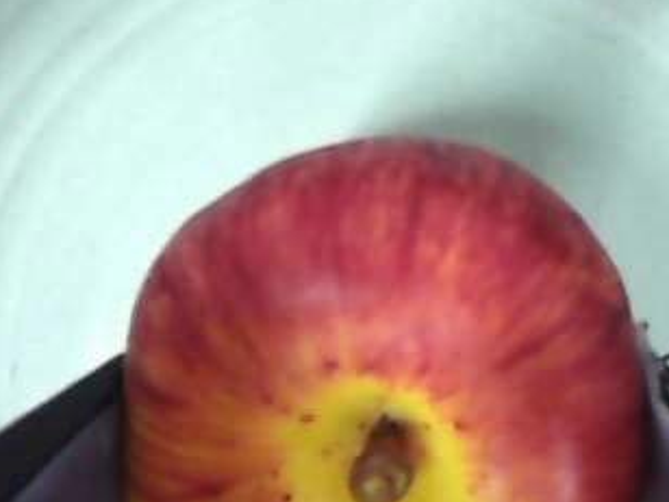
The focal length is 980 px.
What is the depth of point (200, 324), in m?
0.108
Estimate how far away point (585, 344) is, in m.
0.109
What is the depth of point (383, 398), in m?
0.106
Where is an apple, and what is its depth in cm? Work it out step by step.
Location: (385, 374)
Opposite edges: (127, 409), (644, 409)
Size in pixels = 644 − 127 = 517 px
Physical size ≈ 6.0 cm
Distance from the camera = focal length × physical size ÷ size in pixels = 980 × 6.0 ÷ 517 = 11.4 cm
